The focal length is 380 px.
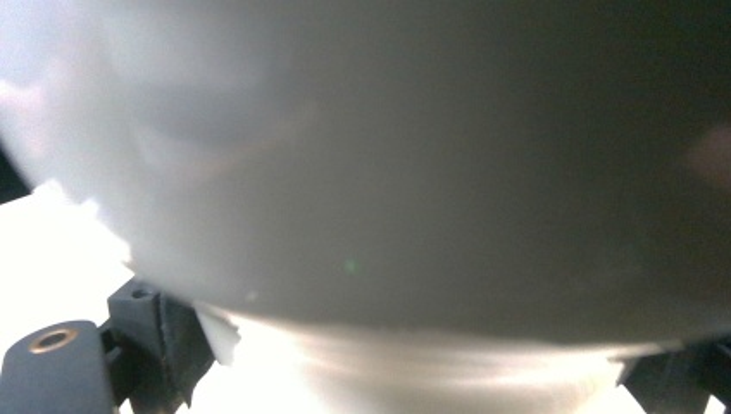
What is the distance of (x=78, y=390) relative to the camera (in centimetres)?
5.4

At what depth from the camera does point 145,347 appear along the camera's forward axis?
0.069m

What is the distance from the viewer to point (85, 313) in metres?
0.311

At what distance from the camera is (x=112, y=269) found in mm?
361

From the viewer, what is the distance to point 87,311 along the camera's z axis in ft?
1.024

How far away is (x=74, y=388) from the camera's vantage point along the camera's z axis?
0.055 meters
